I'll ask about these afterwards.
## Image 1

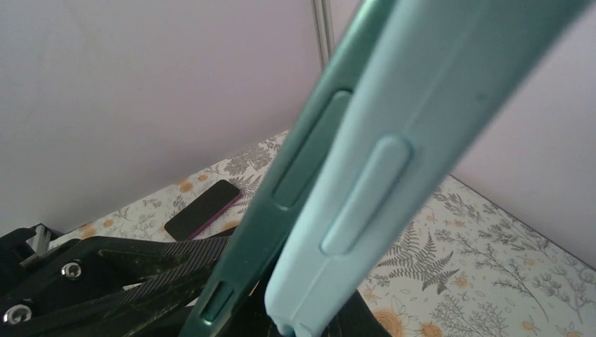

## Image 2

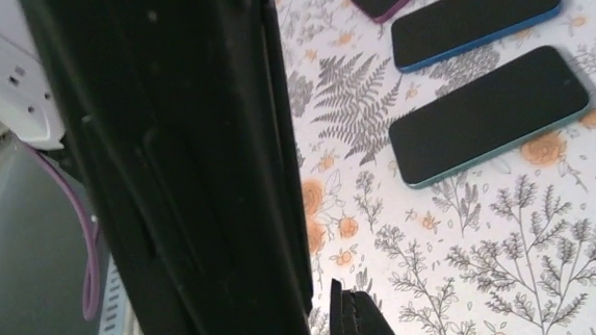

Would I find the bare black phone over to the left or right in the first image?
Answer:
left
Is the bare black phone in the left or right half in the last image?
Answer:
right
